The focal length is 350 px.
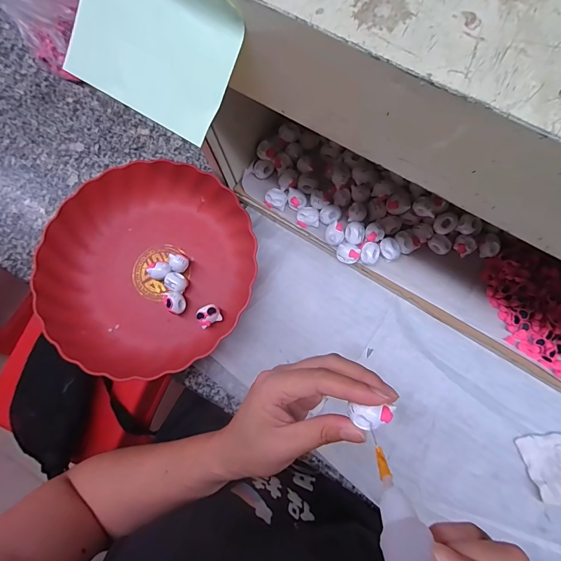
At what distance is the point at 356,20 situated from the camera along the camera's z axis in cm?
14.7

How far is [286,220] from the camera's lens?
16.49 inches

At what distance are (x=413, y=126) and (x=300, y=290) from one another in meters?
0.259

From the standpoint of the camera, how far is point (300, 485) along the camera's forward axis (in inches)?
13.99

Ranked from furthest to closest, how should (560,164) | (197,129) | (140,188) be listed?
1. (140,188)
2. (197,129)
3. (560,164)

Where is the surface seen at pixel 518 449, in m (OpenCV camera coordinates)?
(0.247, 0.175, 0.343)

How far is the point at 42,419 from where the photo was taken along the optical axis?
590 millimetres

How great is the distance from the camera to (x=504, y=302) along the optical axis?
0.363 meters

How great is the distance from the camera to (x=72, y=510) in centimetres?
28.6

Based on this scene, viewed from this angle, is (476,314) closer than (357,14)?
No

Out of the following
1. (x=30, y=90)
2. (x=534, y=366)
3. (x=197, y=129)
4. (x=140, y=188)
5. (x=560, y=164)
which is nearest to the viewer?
(x=560, y=164)

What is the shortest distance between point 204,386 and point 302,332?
0.127 metres

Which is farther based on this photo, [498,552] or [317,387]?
[317,387]

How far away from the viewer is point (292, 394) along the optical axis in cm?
20.6

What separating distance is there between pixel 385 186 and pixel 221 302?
0.744ft

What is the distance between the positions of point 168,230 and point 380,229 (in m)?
0.260

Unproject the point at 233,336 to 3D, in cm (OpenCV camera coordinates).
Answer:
(-5.3, 6.6, 40.1)

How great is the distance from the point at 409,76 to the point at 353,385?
0.153 m

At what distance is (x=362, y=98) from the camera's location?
0.167 m

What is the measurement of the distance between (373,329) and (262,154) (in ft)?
0.779

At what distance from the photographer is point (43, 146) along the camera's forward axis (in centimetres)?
50.0

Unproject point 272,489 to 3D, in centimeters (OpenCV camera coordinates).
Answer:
(-0.7, 19.7, 32.1)
